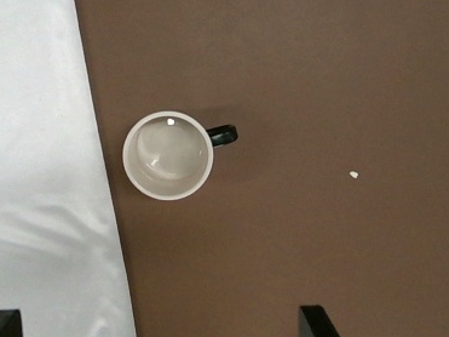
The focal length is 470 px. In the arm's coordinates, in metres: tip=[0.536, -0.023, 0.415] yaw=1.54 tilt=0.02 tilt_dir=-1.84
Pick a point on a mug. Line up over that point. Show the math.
Mug: pixel (167, 148)
Spot straight below the gripper: (188, 155)
Error right in the picture ≈ -0.025 m
Error up in the picture ≈ 0.008 m
Picture right, in the arm's axes = (cos(yaw), sin(yaw)) = (cos(1.54), sin(1.54)) = (0.031, 1.000)
Picture up, in the arm's axes = (-sin(yaw), cos(yaw)) = (-1.000, 0.031)
Move = error right * picture right + error up * picture up = -0.025 * (0.031, 1.000) + 0.008 * (-1.000, 0.031) = (-0.009, -0.025) m
Goal = tip + move = (0.536, -0.023) + (-0.009, -0.025) = (0.527, -0.048) m
Distance to move = sqrt((-0.009)^2 + (-0.025)^2) = 0.027 m
Lined up before the move (within 0.02 m)? 0.027 >= 0.02, so no
